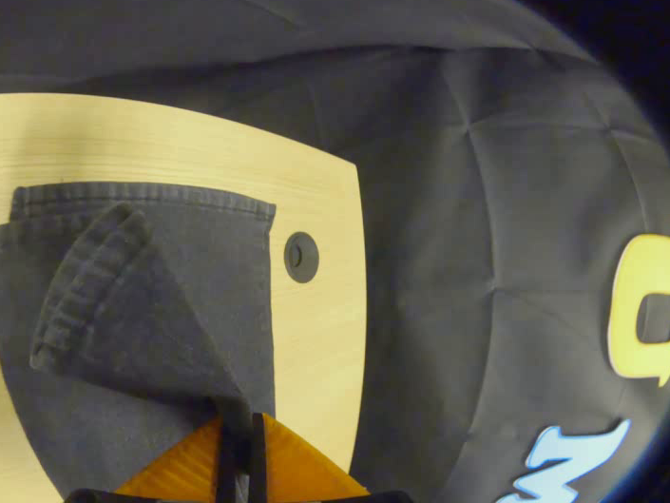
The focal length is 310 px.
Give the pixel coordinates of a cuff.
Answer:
[83,279]

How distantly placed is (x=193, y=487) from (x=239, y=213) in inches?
10.38

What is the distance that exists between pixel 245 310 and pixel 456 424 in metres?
0.586

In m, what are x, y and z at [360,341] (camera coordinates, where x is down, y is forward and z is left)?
(0.170, 0.498, -0.050)

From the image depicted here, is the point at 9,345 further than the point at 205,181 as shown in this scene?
No

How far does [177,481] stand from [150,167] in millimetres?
250

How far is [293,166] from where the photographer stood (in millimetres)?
378

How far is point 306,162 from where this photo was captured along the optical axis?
15.96 inches

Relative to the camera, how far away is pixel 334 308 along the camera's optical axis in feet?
1.406

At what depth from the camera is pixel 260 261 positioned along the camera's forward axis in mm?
300

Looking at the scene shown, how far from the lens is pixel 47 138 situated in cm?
13.4

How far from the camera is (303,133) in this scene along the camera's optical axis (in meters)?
0.901

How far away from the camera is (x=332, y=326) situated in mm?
423

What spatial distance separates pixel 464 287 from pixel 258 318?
490 millimetres

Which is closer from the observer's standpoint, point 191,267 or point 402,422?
point 191,267

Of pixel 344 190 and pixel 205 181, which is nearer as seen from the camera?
pixel 205 181

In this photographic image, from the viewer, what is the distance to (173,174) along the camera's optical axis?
0.231 metres

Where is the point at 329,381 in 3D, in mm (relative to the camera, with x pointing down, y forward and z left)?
(215, 414, -1)
